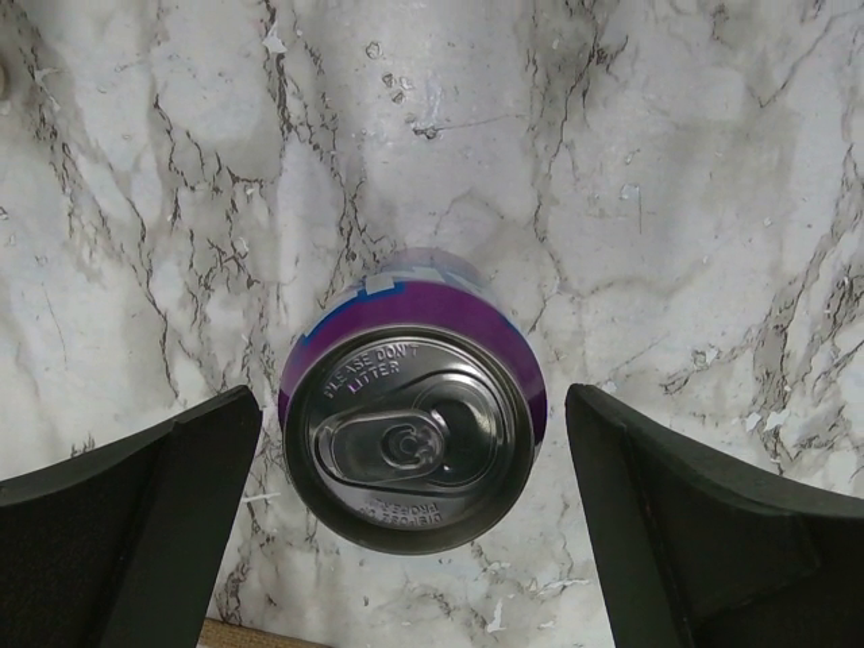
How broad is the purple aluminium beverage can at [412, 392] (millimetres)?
Around 61 millimetres across.
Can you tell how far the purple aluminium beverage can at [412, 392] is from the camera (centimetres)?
Depth: 11.1 centimetres.
